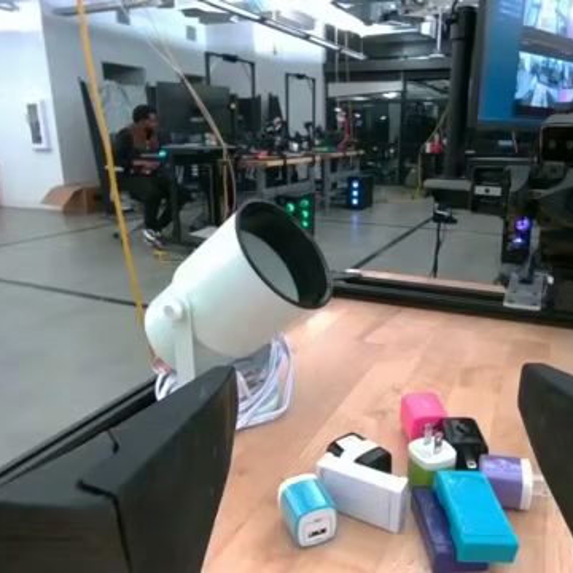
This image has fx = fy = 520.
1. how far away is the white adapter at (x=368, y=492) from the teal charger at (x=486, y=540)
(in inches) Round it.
About 3 inches, straight-line.
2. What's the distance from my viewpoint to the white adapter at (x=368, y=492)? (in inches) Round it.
Its depth is about 13 inches.
